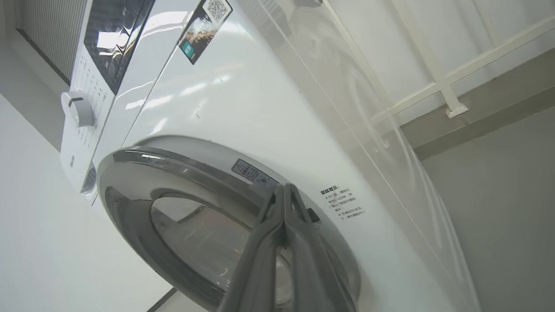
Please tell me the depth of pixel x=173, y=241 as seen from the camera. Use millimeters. 419 mm
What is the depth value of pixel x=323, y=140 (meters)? 0.171 m
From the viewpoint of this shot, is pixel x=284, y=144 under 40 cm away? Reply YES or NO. YES
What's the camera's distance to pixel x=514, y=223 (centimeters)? 47.1 cm
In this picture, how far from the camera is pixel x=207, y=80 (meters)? 0.186 m
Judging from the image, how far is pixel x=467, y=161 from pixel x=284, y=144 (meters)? 0.812 m
